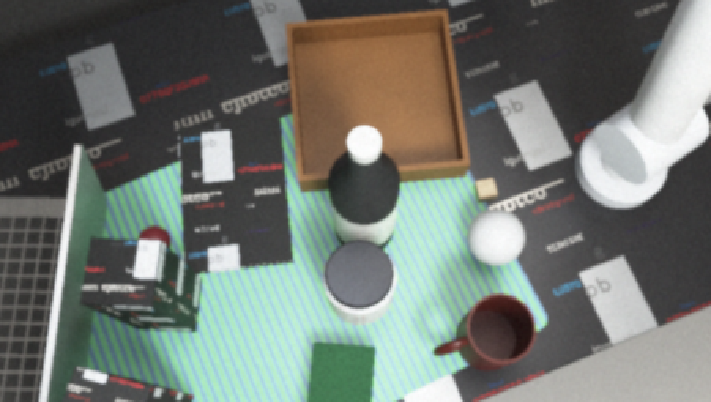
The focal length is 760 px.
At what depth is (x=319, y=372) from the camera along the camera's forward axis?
89.0 centimetres

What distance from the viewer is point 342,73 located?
3.366 feet

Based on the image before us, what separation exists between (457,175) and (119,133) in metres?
0.45

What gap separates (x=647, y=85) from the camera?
76.9 centimetres

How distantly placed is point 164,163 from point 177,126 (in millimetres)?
52

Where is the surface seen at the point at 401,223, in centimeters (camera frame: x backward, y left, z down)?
(-96.9, -5.8, 2.8)

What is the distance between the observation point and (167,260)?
78.5cm

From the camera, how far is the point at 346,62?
3.382ft

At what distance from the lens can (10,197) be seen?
97.2 cm

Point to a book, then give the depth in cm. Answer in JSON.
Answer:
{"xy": [234, 196], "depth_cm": 96.8}

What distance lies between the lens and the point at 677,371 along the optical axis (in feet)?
5.99

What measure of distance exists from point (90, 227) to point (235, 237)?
172 millimetres

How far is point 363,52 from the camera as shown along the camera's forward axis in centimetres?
103.4

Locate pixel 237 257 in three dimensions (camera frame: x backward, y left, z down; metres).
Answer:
(-0.945, 0.146, 0.069)
